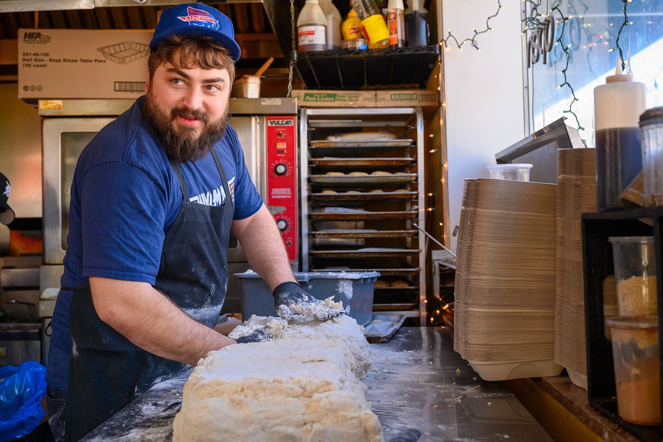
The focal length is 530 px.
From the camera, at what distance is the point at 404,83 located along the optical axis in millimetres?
3684

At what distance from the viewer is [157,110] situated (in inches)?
60.9

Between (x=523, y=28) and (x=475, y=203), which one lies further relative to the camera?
(x=523, y=28)

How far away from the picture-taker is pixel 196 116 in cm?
157

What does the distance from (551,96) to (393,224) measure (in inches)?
57.4

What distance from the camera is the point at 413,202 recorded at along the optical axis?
10.5 feet

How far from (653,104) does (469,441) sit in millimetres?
1210

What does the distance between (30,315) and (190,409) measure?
291 cm

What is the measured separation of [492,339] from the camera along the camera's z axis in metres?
1.18

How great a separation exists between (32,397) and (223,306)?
102 centimetres

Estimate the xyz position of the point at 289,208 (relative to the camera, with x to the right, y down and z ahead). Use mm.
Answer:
(-245, -75, 3110)

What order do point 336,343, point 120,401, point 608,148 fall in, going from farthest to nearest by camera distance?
1. point 120,401
2. point 336,343
3. point 608,148

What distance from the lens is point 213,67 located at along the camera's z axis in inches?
61.8

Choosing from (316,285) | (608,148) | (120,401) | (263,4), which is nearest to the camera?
(608,148)

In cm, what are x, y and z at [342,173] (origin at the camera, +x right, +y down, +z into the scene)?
(6, -28, 312)

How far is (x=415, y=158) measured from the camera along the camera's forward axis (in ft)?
10.4

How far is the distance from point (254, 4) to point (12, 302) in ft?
8.32

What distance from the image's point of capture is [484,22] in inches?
119

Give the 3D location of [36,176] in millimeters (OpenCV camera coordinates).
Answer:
(-2225, -338, 4047)

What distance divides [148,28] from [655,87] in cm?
368

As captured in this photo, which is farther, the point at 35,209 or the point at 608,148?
the point at 35,209

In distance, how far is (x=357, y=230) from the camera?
3067mm
